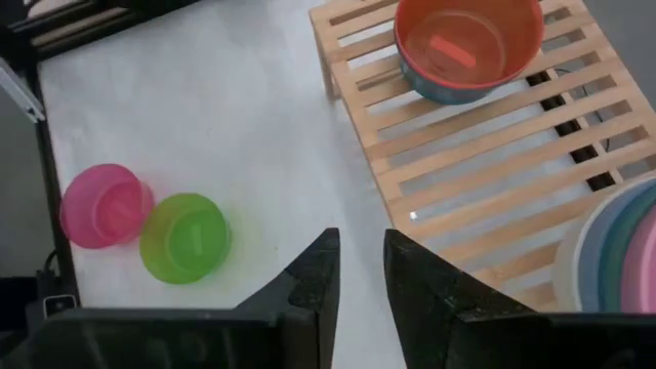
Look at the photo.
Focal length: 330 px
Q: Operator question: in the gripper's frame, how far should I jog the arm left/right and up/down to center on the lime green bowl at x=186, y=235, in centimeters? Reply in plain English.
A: In the gripper frame, pointing the fingers straight at the lime green bowl at x=186, y=235 calls for a shift of 21.9 cm to the left and 17.5 cm down.
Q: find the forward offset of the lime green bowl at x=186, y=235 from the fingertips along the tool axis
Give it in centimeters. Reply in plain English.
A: The gripper's remaining advance to be level with the lime green bowl at x=186, y=235 is 32.0 cm.
